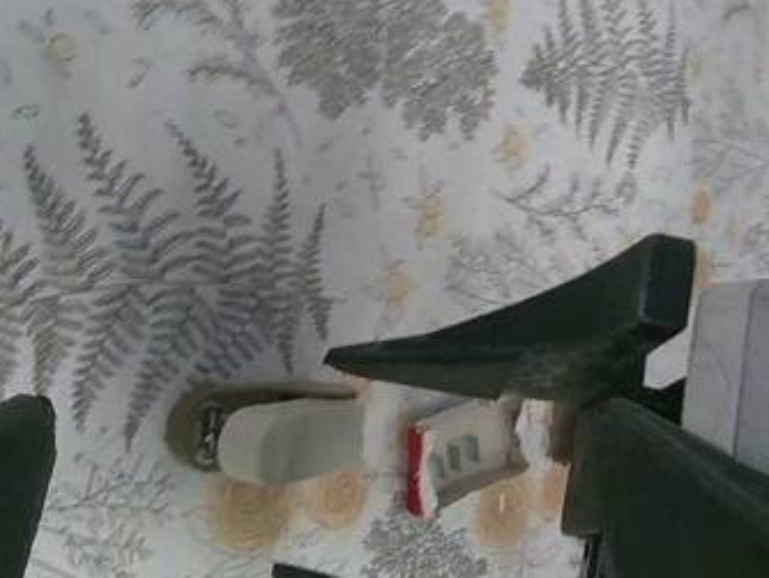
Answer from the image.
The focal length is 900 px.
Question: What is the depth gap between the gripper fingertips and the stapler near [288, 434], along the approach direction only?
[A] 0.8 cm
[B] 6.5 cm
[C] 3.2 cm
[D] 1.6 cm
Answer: B

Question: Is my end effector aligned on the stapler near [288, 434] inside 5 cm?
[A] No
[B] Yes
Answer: A

